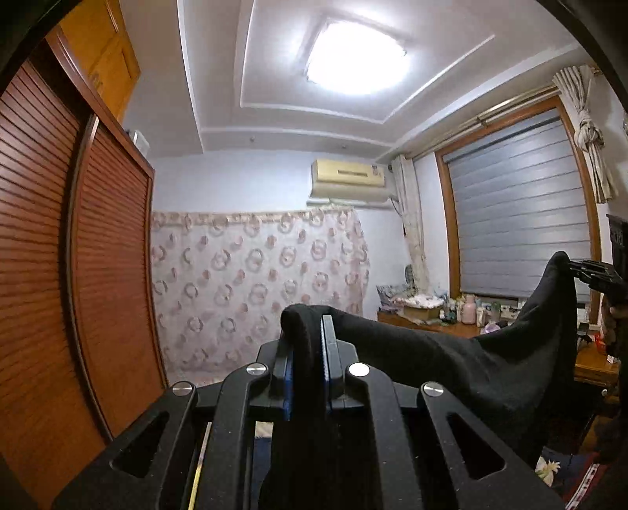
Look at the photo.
what is distance of the spot at 257,153 to the camera
=> Around 7.3 feet.
Check whether the camera can see an air conditioner.
=> Yes.
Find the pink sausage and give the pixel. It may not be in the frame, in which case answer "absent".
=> absent
In terms of distance to the camera, which is greater: the spot at 133,289 or the spot at 258,176?
=> It would be the spot at 258,176.
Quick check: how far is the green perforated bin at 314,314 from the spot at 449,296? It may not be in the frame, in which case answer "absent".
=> absent
Point to a patterned curtain, then give the depth in feet. It may not be in the frame, in which case answer "absent".
=> 255,283, 7.1 feet
